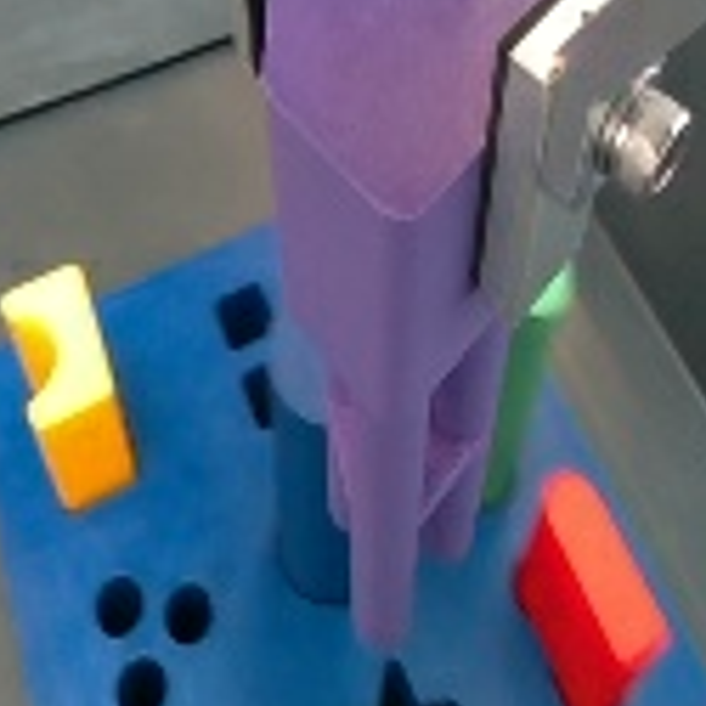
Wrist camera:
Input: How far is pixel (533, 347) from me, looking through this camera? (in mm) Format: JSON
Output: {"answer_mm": 288}
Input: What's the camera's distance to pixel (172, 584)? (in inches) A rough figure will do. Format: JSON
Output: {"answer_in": 13}
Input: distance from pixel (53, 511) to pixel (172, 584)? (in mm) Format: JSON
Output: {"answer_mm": 54}
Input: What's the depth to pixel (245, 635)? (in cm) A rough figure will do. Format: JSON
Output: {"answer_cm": 33}
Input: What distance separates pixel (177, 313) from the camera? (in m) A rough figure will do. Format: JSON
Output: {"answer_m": 0.39}
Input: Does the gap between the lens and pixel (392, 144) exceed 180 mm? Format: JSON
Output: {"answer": false}
